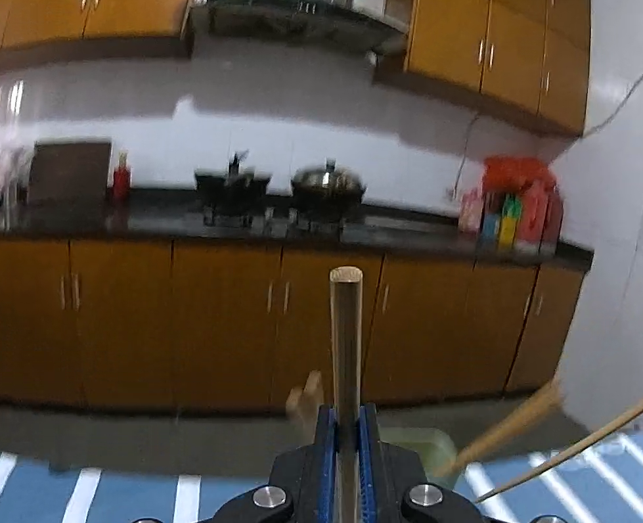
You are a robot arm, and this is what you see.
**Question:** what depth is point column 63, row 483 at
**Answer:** Around 36.8 cm.

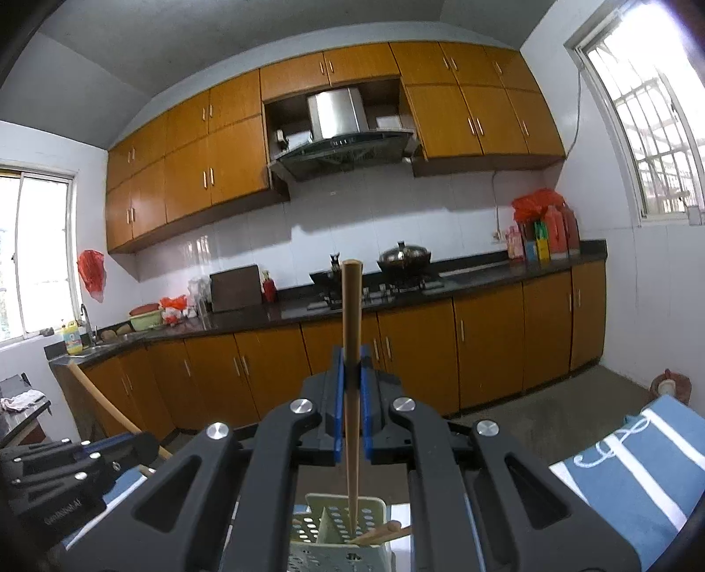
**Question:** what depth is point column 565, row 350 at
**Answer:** Around 125.3 cm.

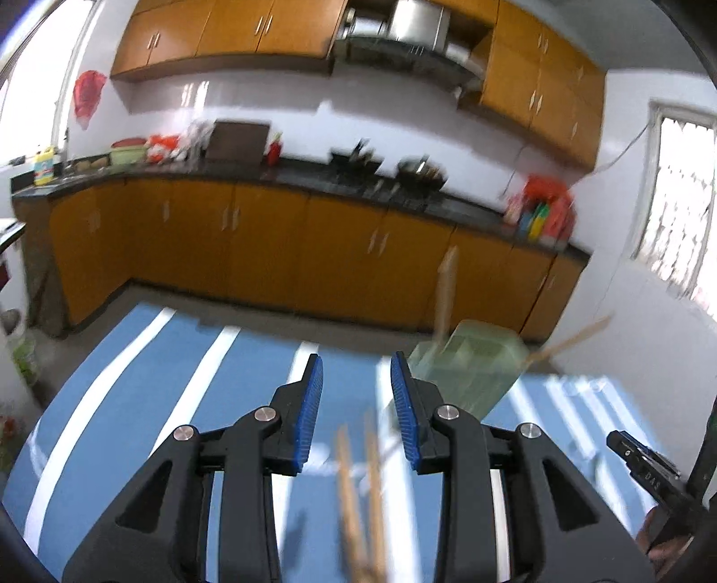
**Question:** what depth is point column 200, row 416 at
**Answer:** Around 27.5 cm.

